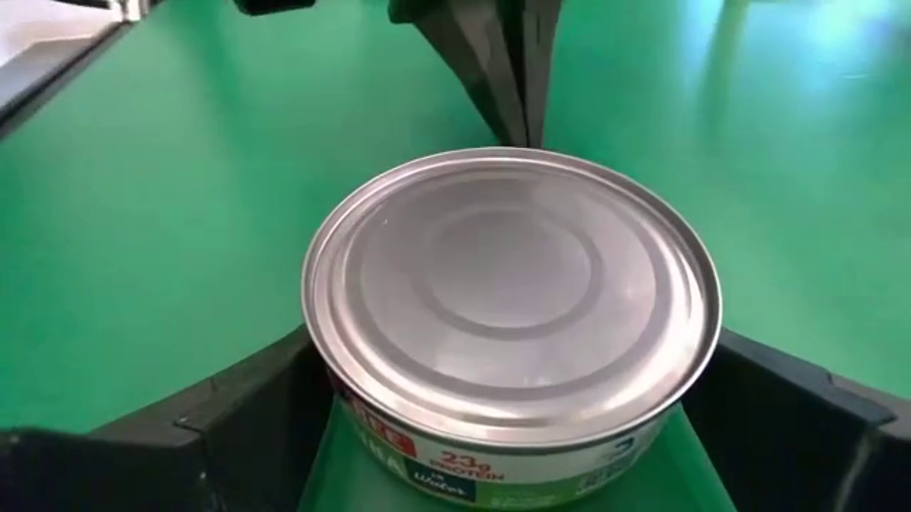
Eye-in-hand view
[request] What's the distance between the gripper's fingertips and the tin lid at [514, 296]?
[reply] 0.024 meters.
